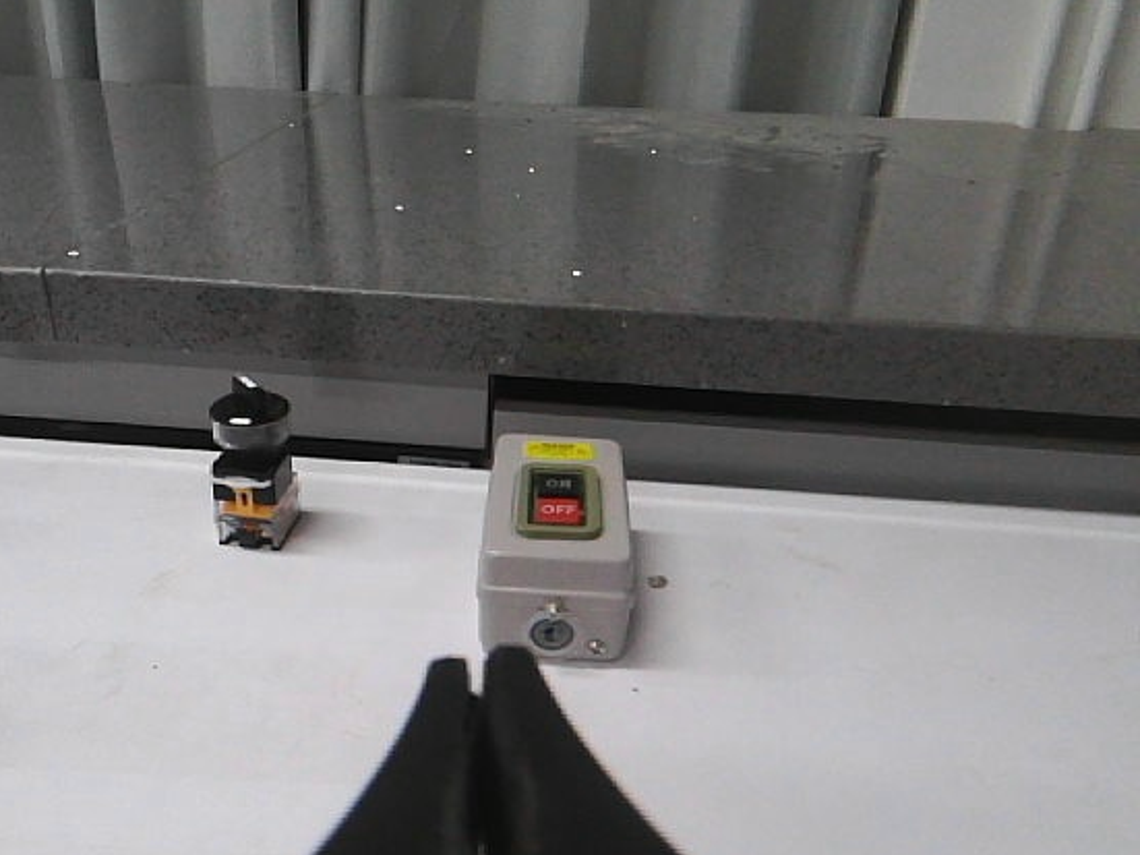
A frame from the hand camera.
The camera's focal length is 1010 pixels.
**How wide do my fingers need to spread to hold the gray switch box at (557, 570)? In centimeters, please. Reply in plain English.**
The estimated width of the gray switch box at (557, 570) is 5.3 cm.

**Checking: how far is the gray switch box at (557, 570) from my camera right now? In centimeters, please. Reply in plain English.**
From the lens, the gray switch box at (557, 570) is about 36.2 cm away.

